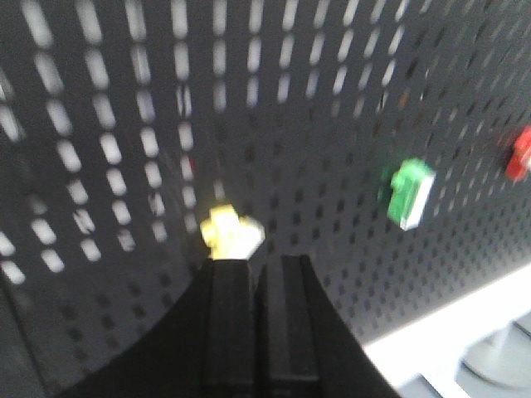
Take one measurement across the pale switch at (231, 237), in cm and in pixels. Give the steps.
Actual span ≈ 3.1 cm
Endpoints: (204, 219), (253, 252)
Span in the image = √((253 - 204)² + (252 - 219)²) = 59 px
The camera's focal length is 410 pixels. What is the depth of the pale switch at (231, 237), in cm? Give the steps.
Distance = focal length · actual span / span in the image = 410 · 3.1 / 59 = 21.5 cm
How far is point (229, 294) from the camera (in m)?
0.091
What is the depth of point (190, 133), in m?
0.182
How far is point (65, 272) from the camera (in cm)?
18.8
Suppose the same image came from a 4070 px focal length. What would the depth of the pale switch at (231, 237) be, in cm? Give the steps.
Distance = focal length · actual span / span in the image = 4070 · 3.1 / 59 = 213.8 cm
